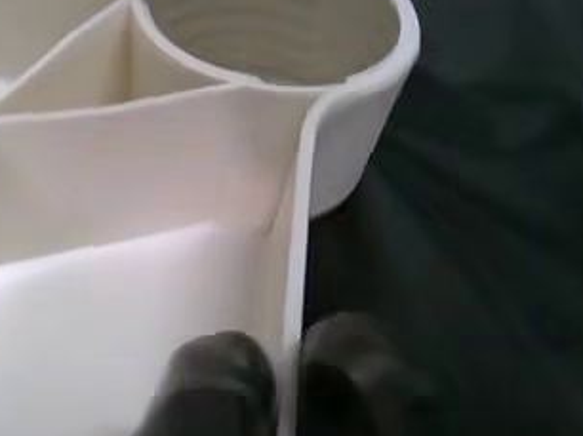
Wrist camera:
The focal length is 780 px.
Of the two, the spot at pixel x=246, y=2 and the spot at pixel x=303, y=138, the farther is the spot at pixel x=246, y=2.
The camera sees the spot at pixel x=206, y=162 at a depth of 0.161 metres.
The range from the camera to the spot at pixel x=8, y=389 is 0.138 metres.
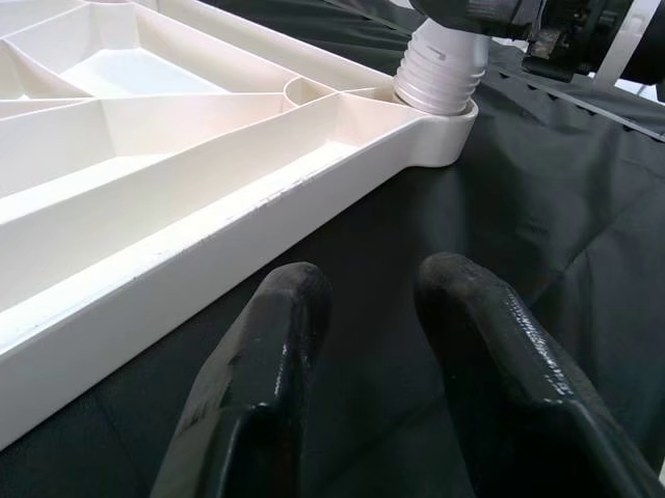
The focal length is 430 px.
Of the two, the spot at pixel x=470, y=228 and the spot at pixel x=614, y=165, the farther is the spot at pixel x=614, y=165.
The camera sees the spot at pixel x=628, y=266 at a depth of 0.224 metres.
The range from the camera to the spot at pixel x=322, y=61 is 0.295 metres.
